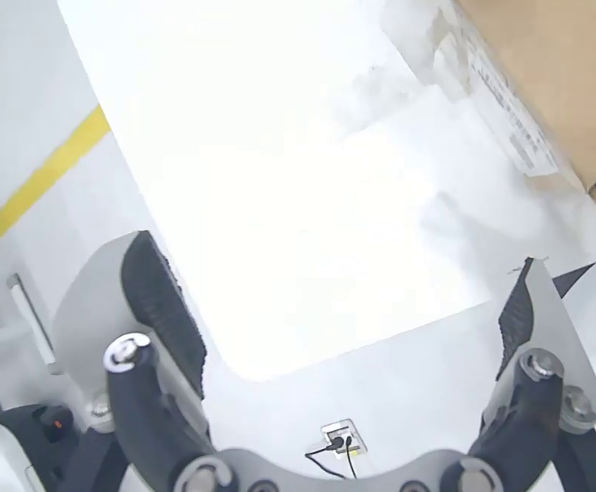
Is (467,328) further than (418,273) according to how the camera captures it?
Yes

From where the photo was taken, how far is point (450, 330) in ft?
3.037

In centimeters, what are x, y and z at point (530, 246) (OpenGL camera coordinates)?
(20.2, -0.1, -28.9)

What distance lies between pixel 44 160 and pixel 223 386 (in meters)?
1.110

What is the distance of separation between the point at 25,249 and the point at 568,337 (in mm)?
1965

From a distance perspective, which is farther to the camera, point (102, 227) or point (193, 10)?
point (102, 227)

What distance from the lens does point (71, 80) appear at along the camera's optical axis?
1.344m

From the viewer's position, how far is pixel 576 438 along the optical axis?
70 mm

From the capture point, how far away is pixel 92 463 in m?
0.085

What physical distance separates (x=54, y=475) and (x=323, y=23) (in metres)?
1.866

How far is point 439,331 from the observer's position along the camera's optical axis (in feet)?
3.079

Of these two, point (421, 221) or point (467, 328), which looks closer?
point (421, 221)

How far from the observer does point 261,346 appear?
430mm

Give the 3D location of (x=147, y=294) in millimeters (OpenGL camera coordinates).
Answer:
(-39, -13, -99)

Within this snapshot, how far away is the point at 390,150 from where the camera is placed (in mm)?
328

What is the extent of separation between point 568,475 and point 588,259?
10.90 inches

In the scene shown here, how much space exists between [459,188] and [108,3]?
0.464 metres

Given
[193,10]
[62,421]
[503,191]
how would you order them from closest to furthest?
[503,191]
[193,10]
[62,421]

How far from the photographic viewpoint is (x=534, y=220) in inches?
11.21

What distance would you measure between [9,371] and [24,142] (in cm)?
111.3

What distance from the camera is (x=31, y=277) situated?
64.35 inches

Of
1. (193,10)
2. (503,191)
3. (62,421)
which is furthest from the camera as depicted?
(62,421)

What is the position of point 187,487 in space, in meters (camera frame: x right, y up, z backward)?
(-0.019, -0.041, -0.062)
